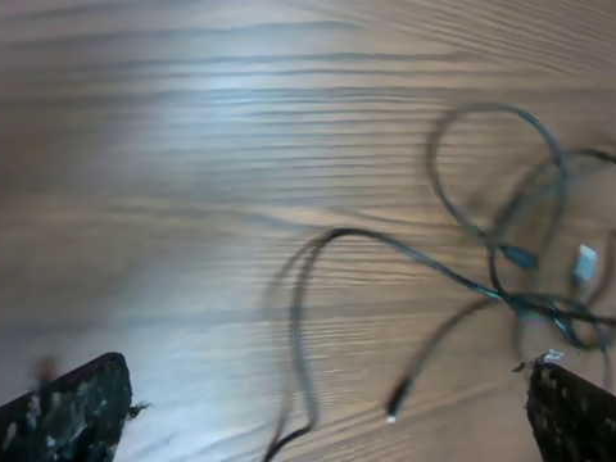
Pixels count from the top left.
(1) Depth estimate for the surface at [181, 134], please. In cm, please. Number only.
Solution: 24.7
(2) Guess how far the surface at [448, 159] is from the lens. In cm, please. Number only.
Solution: 31.2
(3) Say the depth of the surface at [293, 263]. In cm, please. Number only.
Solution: 29.1
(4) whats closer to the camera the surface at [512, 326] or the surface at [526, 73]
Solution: surface at [526, 73]
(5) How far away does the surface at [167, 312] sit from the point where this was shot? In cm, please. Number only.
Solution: 27.0
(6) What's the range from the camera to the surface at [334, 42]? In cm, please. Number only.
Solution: 26.2
